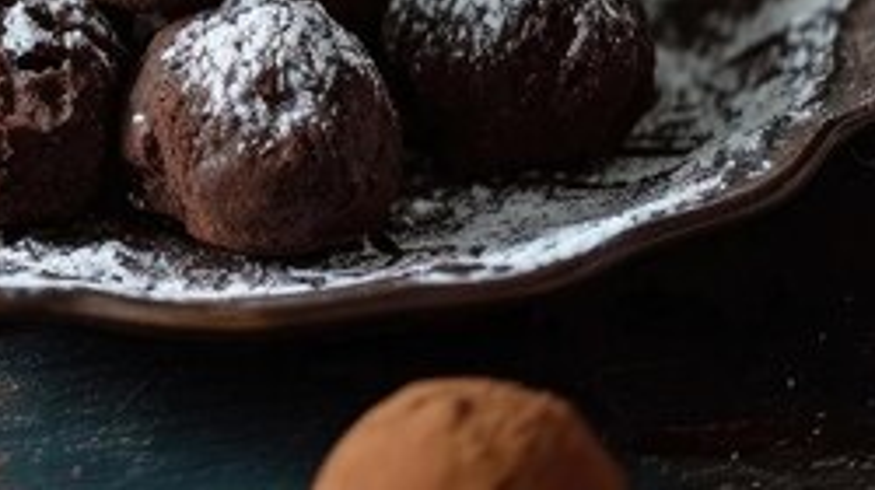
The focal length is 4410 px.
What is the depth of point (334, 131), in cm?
50.0
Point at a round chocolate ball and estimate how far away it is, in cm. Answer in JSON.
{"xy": [519, 50], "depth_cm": 51.9}
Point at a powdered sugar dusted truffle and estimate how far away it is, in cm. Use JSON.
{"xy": [264, 127], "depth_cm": 49.9}
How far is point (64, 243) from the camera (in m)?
0.514
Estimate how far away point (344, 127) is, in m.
0.501
